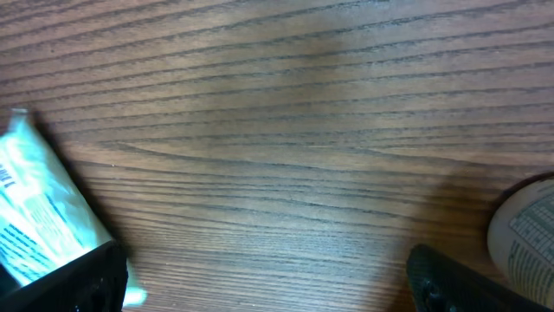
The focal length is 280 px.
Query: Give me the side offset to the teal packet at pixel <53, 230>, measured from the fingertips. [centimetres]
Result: left by 13.1 centimetres
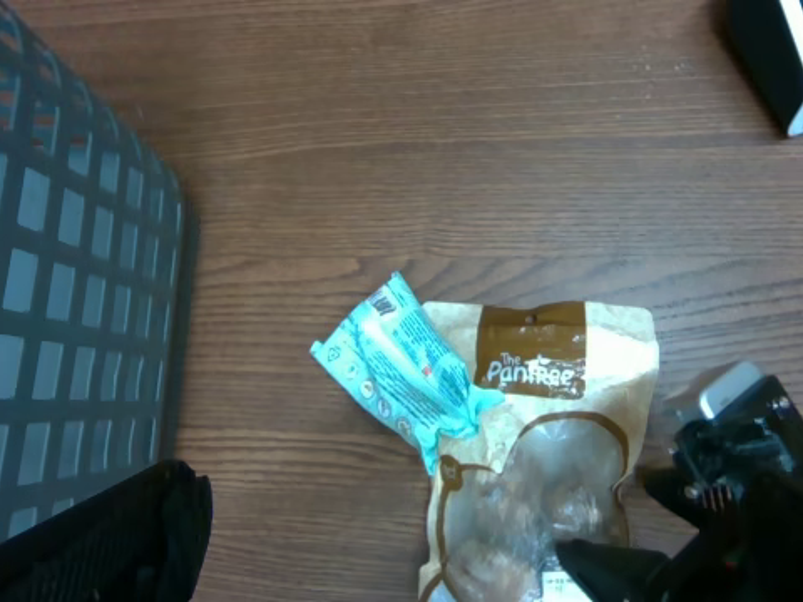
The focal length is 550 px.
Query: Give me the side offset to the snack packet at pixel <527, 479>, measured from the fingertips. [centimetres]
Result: right by 4.1 centimetres
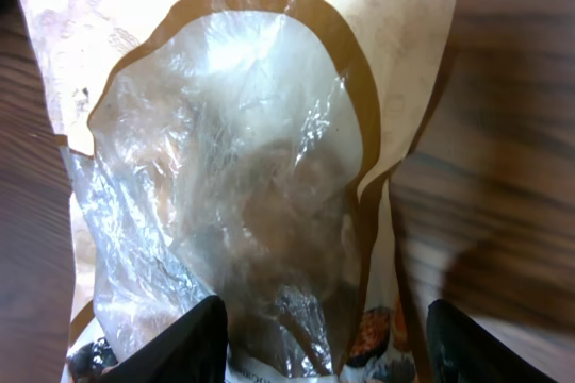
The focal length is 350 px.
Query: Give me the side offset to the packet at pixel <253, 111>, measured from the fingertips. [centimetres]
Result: left by 2.1 centimetres
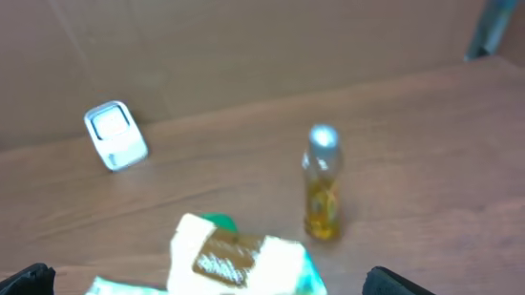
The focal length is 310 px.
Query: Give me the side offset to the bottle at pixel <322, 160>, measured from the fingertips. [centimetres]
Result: right by 11.7 centimetres
